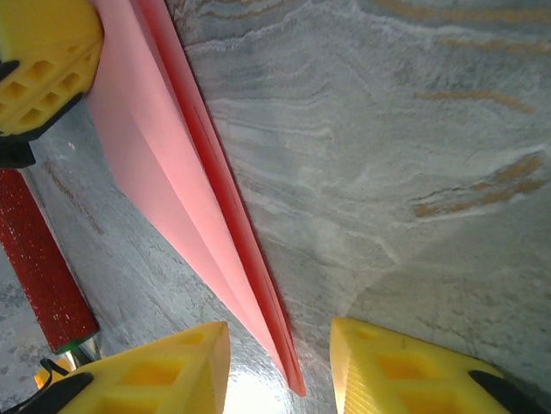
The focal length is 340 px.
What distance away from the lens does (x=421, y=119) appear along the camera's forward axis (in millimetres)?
63

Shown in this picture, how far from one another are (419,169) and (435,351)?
38 mm

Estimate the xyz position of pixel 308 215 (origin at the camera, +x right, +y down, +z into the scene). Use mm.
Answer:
(9, 2, 90)

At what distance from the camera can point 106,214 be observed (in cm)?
21.0

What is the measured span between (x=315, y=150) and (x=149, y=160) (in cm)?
9.0

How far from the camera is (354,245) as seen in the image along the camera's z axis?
8.2 cm

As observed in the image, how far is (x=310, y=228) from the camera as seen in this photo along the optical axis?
3.59 inches

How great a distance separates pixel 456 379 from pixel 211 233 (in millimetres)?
87

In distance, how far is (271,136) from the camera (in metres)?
0.092

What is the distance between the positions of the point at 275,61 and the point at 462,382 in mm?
78

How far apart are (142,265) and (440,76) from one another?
17.5 cm

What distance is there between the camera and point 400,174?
6.9 cm

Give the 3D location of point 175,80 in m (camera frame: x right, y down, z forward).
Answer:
(-0.033, -0.042, 0.114)

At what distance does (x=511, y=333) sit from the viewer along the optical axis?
6.2 centimetres

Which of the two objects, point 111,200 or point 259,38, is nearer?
point 259,38

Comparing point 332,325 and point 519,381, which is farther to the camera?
point 332,325

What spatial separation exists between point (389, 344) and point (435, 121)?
4.8cm

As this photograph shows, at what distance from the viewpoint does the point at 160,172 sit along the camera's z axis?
14.1 cm

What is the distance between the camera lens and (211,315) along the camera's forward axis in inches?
5.77

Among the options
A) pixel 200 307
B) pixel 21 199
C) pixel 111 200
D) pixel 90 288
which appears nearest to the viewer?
pixel 200 307

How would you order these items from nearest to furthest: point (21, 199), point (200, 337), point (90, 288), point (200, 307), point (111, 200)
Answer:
point (200, 337)
point (200, 307)
point (111, 200)
point (90, 288)
point (21, 199)

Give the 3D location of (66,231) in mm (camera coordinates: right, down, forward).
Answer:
(-185, 22, 301)

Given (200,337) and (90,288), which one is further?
(90,288)
